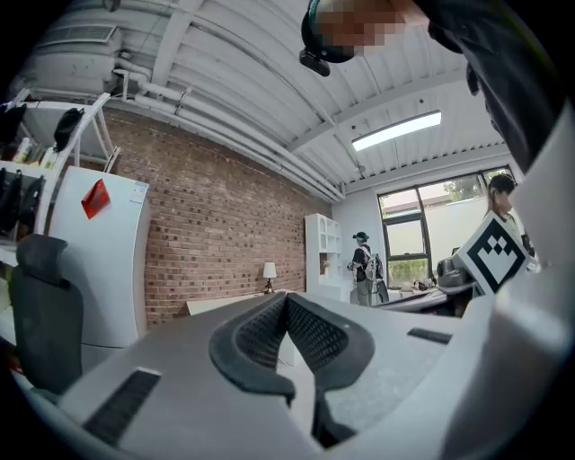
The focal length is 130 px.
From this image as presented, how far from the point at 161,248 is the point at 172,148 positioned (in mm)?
992

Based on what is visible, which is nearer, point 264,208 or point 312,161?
point 264,208

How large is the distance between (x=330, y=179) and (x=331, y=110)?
1671 mm

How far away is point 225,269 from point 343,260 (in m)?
2.679

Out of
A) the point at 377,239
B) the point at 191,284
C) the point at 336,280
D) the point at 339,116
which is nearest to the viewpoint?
the point at 191,284

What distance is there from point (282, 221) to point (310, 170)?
36.28 inches

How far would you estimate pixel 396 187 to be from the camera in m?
2.566

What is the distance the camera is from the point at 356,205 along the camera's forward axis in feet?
10.031

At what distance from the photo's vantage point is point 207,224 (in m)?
1.256

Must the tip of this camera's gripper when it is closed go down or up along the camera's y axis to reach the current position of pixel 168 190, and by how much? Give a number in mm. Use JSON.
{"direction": "up", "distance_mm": 431}

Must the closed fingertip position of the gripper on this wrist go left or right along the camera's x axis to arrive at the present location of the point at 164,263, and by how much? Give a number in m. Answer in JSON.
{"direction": "left", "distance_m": 1.062}

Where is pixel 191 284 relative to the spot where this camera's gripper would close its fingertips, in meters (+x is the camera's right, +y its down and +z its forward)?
(-0.896, 0.447, 0.955)

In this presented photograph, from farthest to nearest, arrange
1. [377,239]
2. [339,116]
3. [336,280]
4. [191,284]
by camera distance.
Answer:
[377,239], [336,280], [339,116], [191,284]

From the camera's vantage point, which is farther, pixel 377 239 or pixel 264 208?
pixel 377 239

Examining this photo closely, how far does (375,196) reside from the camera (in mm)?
2782

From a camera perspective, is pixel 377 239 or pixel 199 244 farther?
pixel 377 239

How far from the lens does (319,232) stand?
2.203 metres

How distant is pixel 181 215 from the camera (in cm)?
106.8

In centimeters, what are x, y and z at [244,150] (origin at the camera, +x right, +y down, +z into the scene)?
(-51.7, -98.8, 148.1)

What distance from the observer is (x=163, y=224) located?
0.949 meters

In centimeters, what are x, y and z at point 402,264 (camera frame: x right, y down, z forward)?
(260.0, 75.9, 245.2)

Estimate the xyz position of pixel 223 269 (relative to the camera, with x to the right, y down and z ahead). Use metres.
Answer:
(-0.668, 0.411, 1.315)

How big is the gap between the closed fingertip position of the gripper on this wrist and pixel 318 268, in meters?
2.106

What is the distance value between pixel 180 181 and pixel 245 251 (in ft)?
3.339

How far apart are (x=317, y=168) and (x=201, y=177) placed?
2096 millimetres

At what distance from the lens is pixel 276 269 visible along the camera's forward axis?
6.073 ft

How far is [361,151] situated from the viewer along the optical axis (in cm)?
199.8
